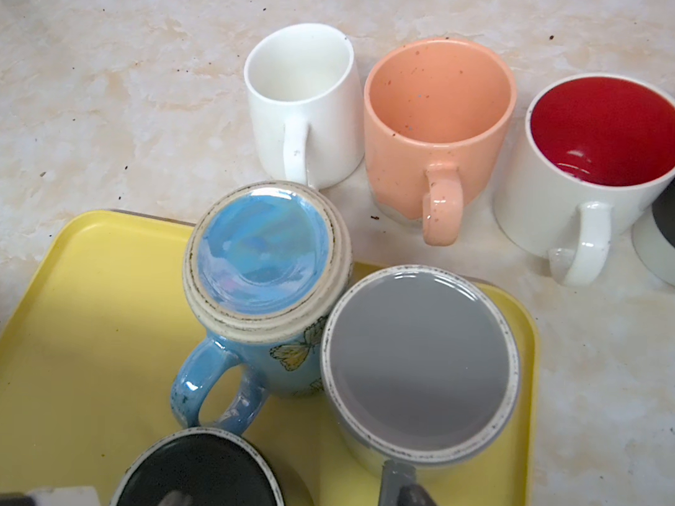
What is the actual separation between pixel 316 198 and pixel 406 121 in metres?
0.15

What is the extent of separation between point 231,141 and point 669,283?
352 mm

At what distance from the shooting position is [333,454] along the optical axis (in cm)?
25.5

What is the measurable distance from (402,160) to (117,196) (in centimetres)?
26.9

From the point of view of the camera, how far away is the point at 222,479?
16.7cm

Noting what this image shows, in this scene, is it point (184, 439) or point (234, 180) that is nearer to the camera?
point (184, 439)

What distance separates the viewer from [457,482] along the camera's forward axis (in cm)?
24.3

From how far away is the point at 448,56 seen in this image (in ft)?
0.97

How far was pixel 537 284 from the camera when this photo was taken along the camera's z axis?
304mm

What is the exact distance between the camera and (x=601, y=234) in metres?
0.25

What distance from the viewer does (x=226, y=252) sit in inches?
7.76

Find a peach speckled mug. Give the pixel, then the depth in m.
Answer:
[435, 112], 0.330 m

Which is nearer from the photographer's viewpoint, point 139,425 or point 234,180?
point 139,425

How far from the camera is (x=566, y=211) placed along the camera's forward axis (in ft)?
0.86

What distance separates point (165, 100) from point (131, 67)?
80mm

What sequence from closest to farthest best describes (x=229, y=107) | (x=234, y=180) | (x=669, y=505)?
(x=669, y=505), (x=234, y=180), (x=229, y=107)

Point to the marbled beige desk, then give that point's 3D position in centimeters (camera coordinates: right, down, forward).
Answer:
[37,112], at (-34.0, -14.9, 44.3)

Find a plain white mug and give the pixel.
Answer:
[304,100]

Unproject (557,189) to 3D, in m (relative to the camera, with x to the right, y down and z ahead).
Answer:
(0.123, -0.033, 0.255)

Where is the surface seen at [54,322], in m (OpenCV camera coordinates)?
(-0.229, 0.052, 0.312)
